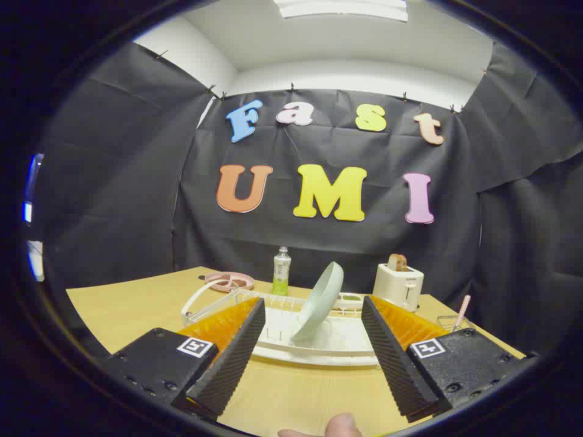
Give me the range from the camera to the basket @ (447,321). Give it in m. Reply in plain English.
The range from the camera to the basket @ (447,321) is 0.332 m.
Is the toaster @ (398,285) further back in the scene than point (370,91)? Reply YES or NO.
NO
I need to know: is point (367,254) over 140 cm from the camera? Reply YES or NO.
NO
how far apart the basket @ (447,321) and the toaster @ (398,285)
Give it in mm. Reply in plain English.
The Euclidean distance from the basket @ (447,321) to the toaster @ (398,285) measures 215 mm.
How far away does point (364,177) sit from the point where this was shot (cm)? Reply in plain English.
From the viewpoint of this photo, point (364,177) is 84.5 cm away.
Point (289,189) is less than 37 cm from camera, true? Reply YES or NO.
NO
